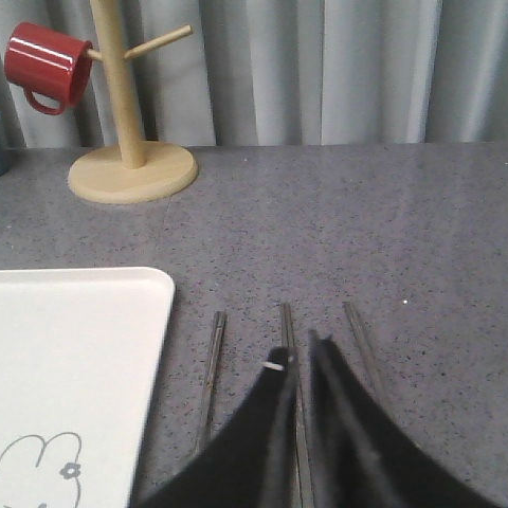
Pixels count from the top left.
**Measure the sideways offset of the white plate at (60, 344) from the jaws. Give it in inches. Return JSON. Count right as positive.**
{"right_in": -7.2}

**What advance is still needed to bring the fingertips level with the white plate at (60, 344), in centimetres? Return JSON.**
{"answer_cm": 24.6}

